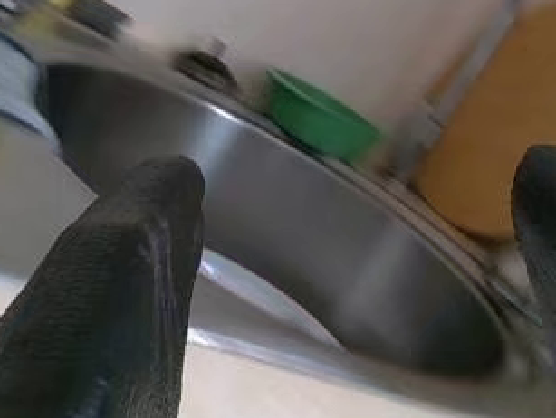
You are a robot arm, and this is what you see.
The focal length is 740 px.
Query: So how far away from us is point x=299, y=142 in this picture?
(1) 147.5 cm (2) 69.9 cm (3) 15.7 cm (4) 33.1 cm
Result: (2) 69.9 cm
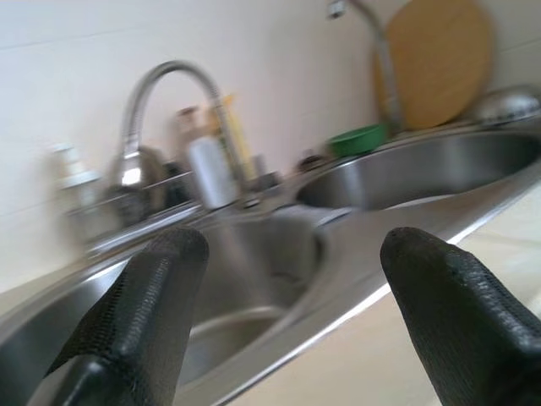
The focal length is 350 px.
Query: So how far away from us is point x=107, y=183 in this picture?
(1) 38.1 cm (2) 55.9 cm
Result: (2) 55.9 cm
